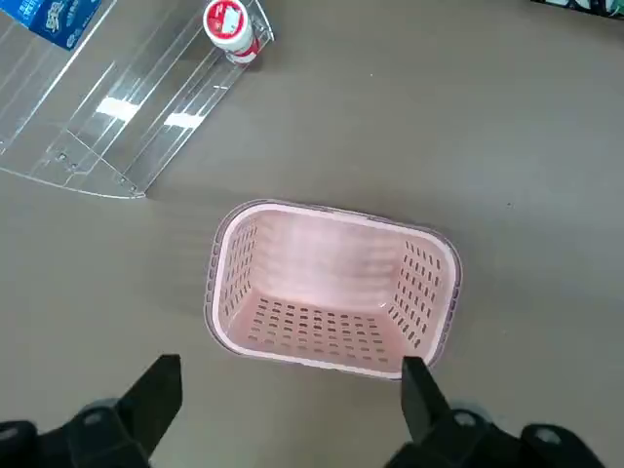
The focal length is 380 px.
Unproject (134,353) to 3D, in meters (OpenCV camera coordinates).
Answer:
(-0.309, 0.197, 0.648)

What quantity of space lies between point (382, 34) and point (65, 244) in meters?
0.60

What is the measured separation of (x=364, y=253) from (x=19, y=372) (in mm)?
626

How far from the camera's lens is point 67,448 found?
0.09 m

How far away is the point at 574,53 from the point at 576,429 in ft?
2.15

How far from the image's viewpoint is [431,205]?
0.61 meters

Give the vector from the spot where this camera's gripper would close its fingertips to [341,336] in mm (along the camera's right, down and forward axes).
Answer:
(49, 92, 397)

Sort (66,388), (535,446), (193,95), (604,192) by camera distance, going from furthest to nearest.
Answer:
(66,388)
(604,192)
(193,95)
(535,446)

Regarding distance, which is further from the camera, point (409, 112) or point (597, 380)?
point (597, 380)

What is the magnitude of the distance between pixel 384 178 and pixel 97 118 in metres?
0.45

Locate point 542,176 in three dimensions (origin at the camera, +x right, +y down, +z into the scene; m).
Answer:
(0.371, -0.101, 0.608)

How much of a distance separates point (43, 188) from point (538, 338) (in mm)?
865

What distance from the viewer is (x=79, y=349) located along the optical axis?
644mm

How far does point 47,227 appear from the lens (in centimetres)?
60.4

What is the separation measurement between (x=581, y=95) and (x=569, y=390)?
1.681 ft

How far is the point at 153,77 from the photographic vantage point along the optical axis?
56.4 centimetres

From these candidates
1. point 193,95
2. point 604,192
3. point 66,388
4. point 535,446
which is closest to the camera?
point 535,446

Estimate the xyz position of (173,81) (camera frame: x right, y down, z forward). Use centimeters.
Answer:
(-21.1, -23.8, 56.5)

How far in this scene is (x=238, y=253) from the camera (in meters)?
0.51

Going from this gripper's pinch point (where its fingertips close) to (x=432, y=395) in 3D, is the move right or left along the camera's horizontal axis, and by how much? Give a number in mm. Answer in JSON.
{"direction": "right", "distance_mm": 43}

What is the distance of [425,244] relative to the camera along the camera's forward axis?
0.48 metres

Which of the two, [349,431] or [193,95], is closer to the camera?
[193,95]

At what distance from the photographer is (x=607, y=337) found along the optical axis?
0.66 meters

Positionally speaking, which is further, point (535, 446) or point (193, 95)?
point (193, 95)

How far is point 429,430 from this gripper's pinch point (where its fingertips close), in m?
0.07

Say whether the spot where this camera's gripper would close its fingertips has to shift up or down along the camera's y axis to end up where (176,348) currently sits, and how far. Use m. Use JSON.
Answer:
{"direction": "down", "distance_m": 0.137}

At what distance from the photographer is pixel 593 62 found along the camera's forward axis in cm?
57.7
